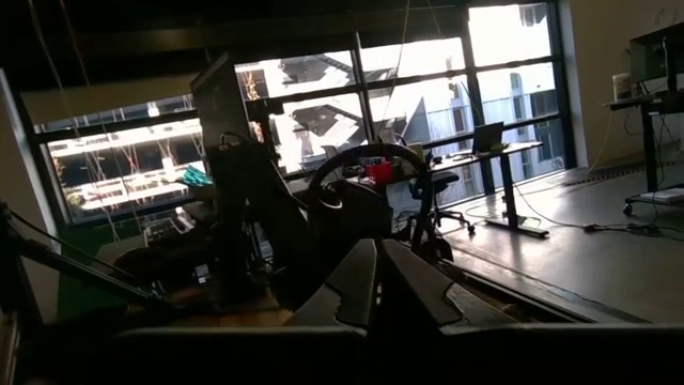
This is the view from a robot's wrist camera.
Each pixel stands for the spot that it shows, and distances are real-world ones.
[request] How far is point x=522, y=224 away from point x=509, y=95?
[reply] Approximately 79.7 in.
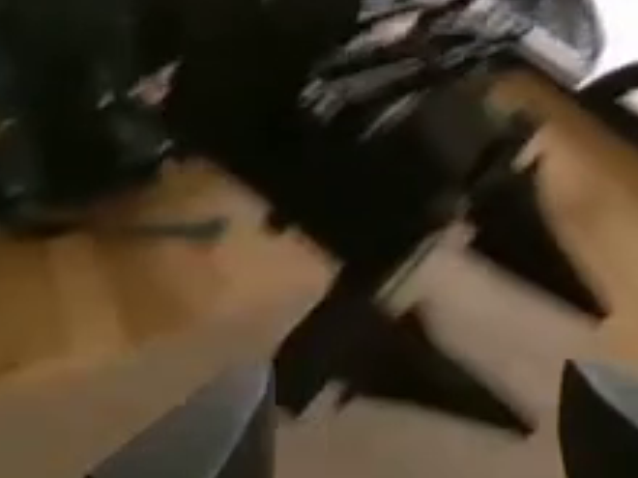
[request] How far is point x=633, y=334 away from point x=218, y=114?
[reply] Approximately 10.4 in.
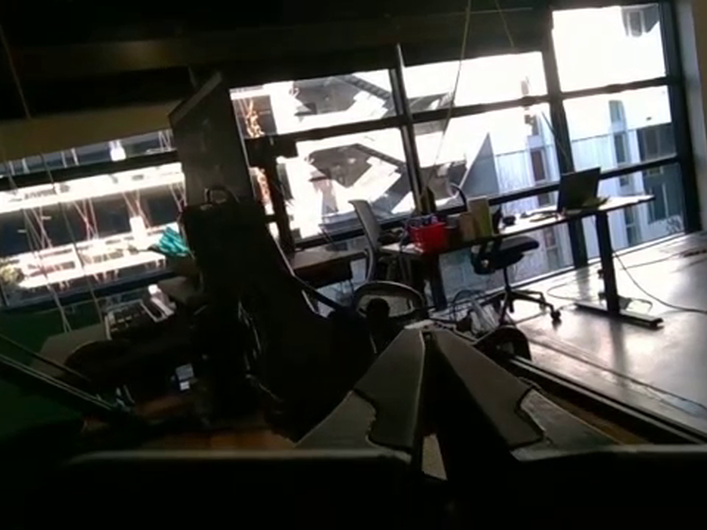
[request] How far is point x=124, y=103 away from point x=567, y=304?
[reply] Approximately 136.7 in.
